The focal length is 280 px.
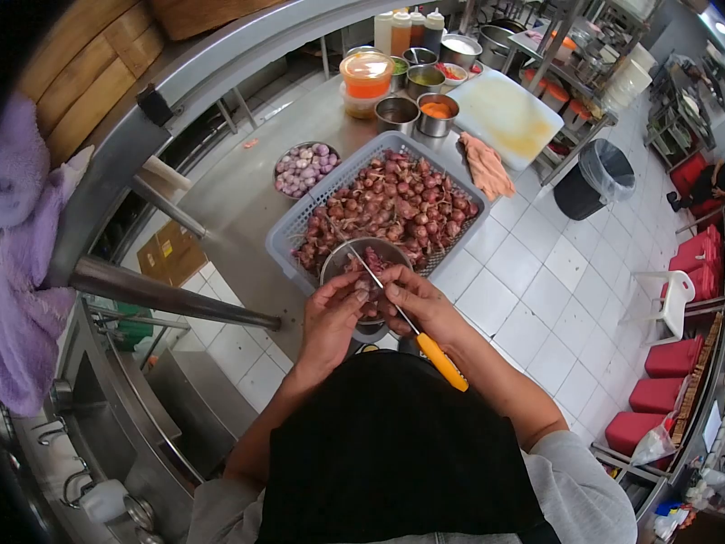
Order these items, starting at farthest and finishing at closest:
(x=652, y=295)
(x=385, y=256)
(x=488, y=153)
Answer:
(x=652, y=295), (x=488, y=153), (x=385, y=256)

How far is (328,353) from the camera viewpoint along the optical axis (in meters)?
0.358

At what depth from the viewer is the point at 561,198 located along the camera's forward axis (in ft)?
4.829

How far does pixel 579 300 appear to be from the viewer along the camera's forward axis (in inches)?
51.80

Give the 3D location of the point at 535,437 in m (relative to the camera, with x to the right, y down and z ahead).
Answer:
(0.266, 0.259, 0.315)

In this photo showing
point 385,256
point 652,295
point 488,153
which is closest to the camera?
point 385,256

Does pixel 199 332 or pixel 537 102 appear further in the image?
pixel 199 332

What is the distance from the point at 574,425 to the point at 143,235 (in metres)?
3.110

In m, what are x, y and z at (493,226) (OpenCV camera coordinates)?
(0.766, -0.281, 1.501)

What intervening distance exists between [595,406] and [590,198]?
4.386 feet

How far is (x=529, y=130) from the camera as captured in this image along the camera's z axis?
68.6 centimetres

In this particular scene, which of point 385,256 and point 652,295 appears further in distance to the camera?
point 652,295

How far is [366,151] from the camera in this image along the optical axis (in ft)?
1.951

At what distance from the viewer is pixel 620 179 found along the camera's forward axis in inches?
41.74

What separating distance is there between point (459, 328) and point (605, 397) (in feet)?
5.575

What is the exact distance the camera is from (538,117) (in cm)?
69.0

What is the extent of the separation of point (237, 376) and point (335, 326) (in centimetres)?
129.5

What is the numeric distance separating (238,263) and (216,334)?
0.994 meters

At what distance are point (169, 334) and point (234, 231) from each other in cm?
115.9

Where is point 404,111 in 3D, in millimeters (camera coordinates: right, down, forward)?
(98, -422, 635)

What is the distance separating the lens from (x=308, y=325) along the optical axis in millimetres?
371

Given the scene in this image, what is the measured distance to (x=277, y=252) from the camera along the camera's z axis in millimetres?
542

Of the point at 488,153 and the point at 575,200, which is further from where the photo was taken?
the point at 575,200
